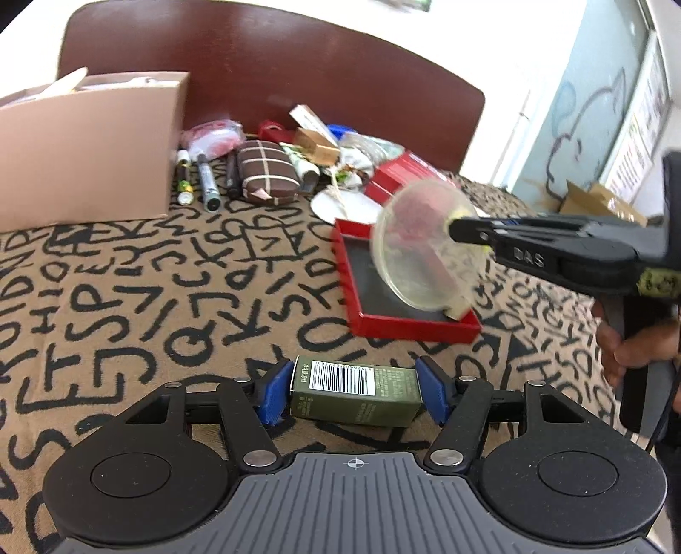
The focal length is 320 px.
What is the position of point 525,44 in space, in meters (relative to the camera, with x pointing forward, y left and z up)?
(0.574, -0.471, 0.670)

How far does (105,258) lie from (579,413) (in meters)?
0.282

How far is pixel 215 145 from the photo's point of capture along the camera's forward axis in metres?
0.363

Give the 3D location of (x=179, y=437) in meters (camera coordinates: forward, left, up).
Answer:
(0.063, 0.042, -0.036)

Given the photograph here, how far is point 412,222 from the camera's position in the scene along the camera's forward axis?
0.684 feet

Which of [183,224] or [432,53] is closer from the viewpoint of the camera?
[183,224]

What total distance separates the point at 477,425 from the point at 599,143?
1639mm

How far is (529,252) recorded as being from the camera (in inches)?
5.78

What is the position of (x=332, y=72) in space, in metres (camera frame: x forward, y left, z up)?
(0.450, 0.035, 0.369)

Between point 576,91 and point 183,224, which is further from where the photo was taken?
point 576,91

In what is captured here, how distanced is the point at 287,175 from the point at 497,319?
257 mm

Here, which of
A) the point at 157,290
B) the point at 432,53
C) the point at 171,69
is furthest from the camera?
the point at 432,53

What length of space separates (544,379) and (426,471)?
22.2 centimetres

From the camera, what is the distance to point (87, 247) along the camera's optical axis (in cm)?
18.5

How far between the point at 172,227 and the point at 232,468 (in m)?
0.238

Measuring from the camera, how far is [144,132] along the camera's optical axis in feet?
0.609

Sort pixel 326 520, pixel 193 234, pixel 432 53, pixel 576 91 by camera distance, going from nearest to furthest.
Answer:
pixel 326 520 < pixel 193 234 < pixel 432 53 < pixel 576 91

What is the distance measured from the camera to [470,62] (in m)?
0.567

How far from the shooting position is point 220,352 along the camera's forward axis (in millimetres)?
161

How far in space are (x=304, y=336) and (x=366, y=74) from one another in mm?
505

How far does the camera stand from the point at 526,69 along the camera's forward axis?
63.8 cm

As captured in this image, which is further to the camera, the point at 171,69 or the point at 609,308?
the point at 171,69

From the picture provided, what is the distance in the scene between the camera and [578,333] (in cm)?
30.2
